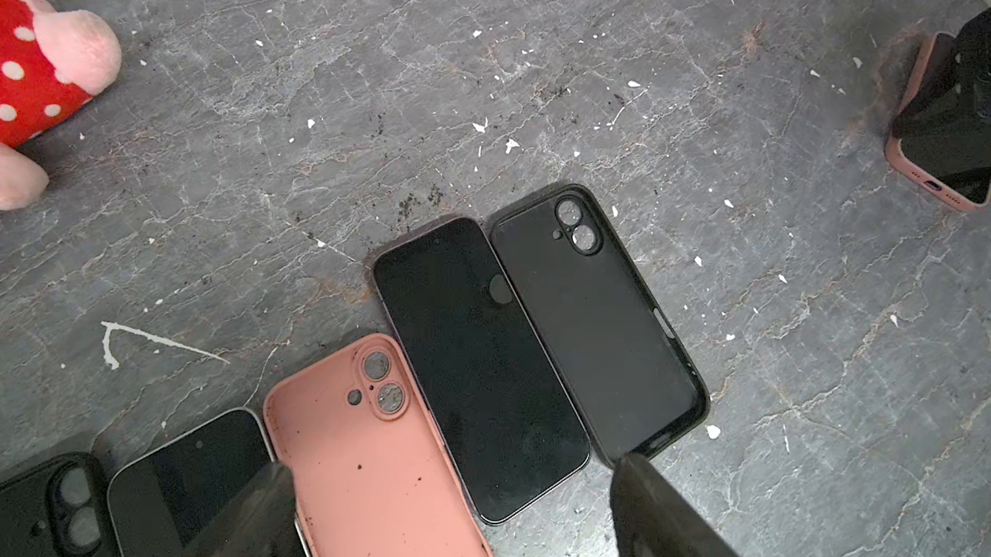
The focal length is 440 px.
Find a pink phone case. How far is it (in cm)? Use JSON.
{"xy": [949, 195], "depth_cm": 32.5}
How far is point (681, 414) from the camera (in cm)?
25.5
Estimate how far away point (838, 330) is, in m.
0.285
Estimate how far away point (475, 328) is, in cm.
25.5
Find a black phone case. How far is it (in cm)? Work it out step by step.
Position in the image: (607, 334)
Edge pixels: (545, 350), (653, 295)
Size in the image = √((653 - 545)² + (350 - 295)²) = 121 px
Real size ≈ 7.7 cm
Depth = focal length × real size / size in the image = 440 × 7.7 / 121 = 28.0 cm
